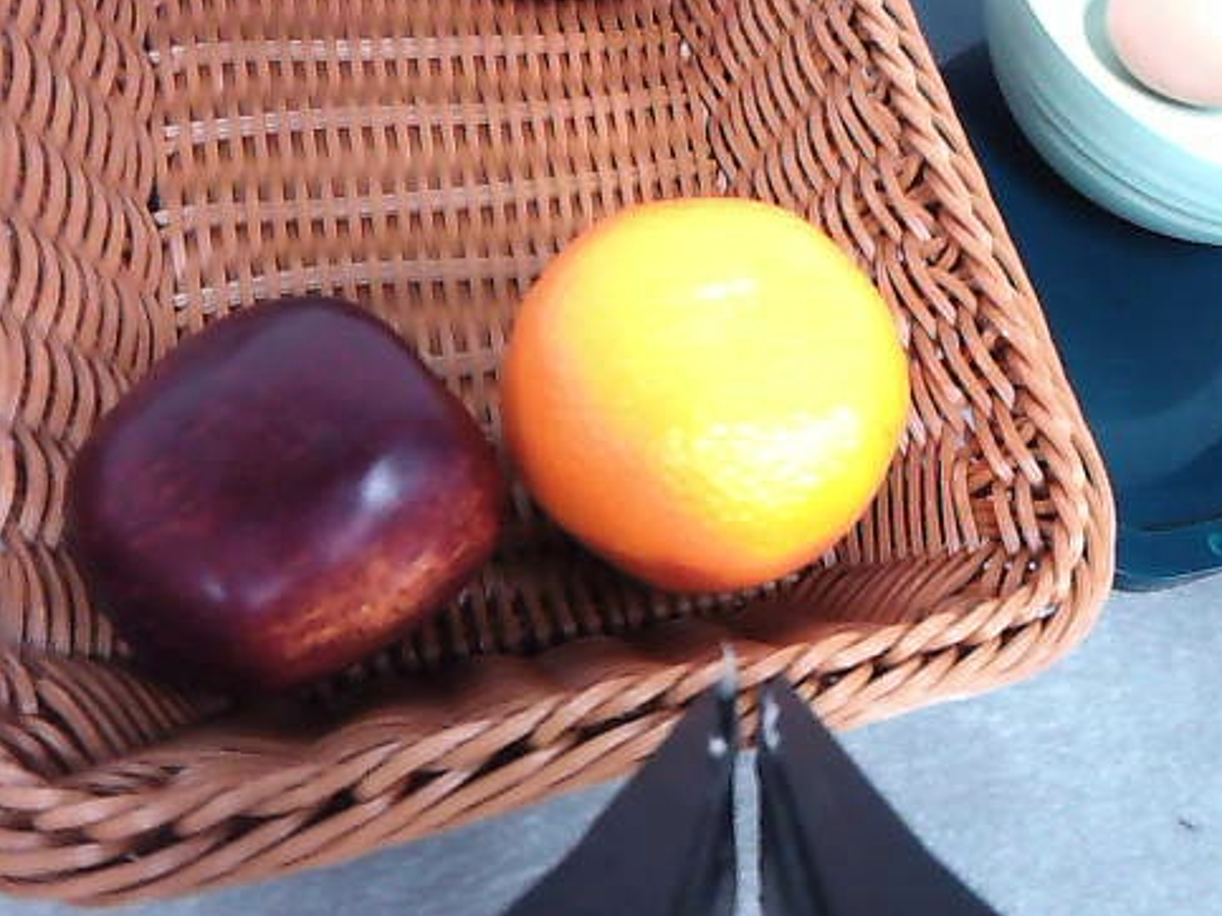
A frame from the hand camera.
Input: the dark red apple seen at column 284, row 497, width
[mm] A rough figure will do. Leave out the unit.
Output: 61
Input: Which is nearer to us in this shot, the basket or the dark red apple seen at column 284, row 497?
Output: dark red apple
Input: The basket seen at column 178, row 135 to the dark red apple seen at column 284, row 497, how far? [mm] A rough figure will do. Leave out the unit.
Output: 131
